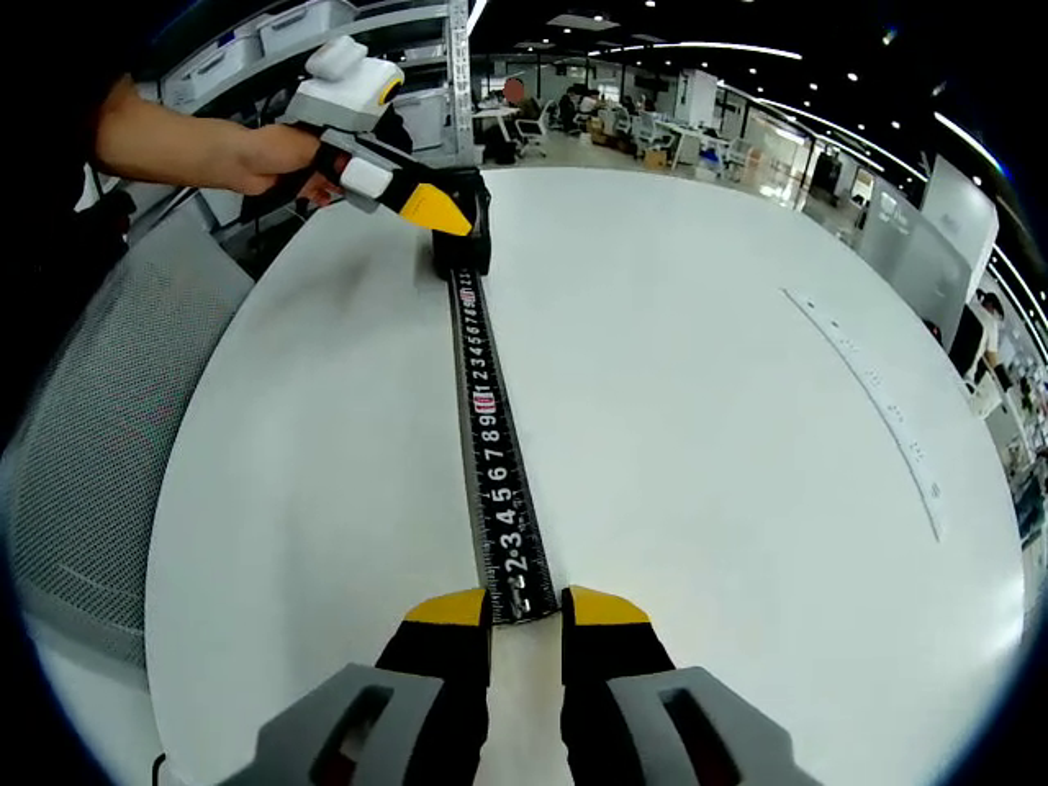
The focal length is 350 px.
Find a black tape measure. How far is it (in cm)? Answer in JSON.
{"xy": [514, 569], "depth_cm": 11.9}
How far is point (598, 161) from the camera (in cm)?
320.8
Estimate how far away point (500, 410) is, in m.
0.169
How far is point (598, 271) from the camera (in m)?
0.268
